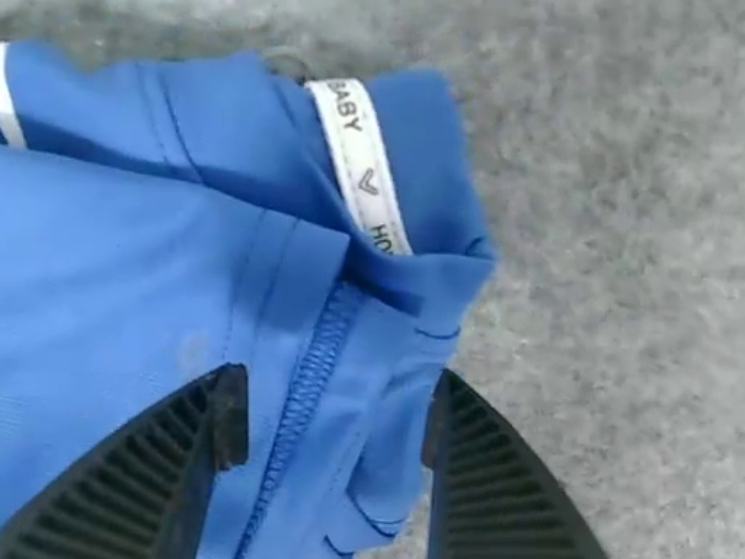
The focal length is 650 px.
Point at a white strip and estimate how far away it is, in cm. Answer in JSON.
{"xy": [342, 99], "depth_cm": 13.3}
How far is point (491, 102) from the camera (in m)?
0.147
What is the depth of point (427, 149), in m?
0.136
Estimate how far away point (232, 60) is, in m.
0.140
